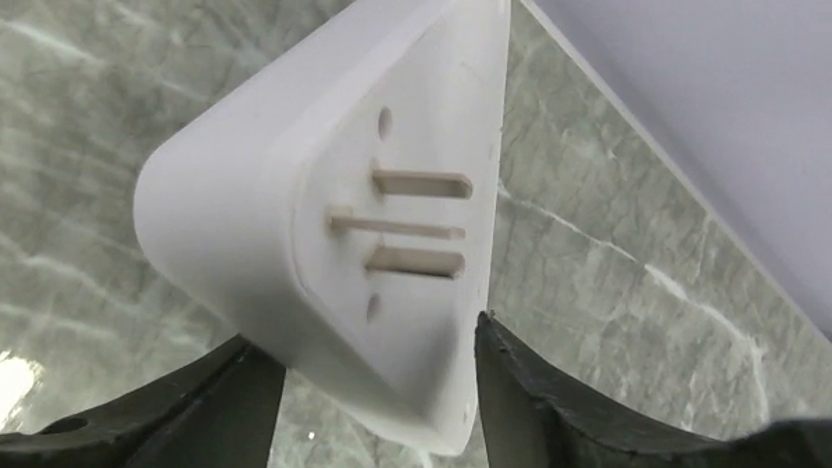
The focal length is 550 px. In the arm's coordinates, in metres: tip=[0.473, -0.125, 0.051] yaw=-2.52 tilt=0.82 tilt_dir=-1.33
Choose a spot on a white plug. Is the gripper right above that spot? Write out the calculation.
White plug: at (346, 196)
Spot straight below the gripper: (378, 330)
Gap right in the picture ≈ -0.020 m
Gap up in the picture ≈ 0.037 m
Picture right, in the arm's axes = (cos(yaw), sin(yaw)) = (cos(-2.52), sin(-2.52)) = (-0.813, -0.582)
Picture up, in the arm's axes = (-sin(yaw), cos(yaw)) = (0.582, -0.813)
Move = gap right * picture right + gap up * picture up = -0.020 * (-0.813, -0.582) + 0.037 * (0.582, -0.813) = (0.038, -0.018) m
New position = tip + move = (0.473, -0.125) + (0.038, -0.018) = (0.511, -0.143) m
Distance to move = sqrt(0.038^2 + (-0.018)^2) = 0.042 m
Lined up (within 0.02 m)? 0.042 >= 0.02, so no
